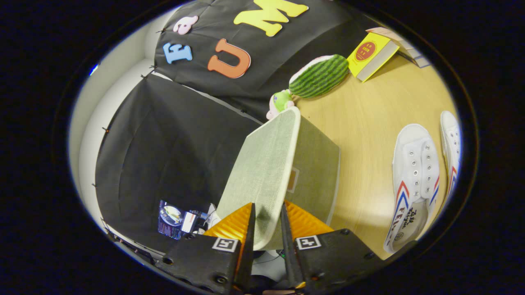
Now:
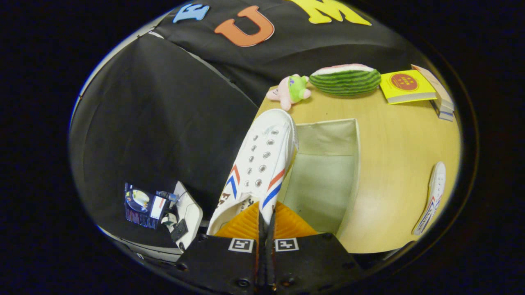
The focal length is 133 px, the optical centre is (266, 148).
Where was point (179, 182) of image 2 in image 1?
[211, 204]
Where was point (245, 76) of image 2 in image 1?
[249, 104]
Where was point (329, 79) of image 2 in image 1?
[298, 84]
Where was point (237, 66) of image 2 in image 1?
[239, 97]
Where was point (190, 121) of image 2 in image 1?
[214, 150]
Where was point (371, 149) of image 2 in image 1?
[350, 137]
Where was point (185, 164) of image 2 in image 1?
[216, 187]
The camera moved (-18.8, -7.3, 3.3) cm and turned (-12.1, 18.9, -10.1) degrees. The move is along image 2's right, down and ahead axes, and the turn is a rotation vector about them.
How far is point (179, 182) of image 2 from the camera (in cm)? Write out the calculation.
Same point in image 1: (211, 204)
Lens distortion: too large to triangulate
Estimated depth ≈ 89.1 cm
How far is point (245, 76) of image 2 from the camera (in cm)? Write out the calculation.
Same point in image 1: (249, 104)
Lens distortion: too large to triangulate
Estimated depth ≈ 73.3 cm
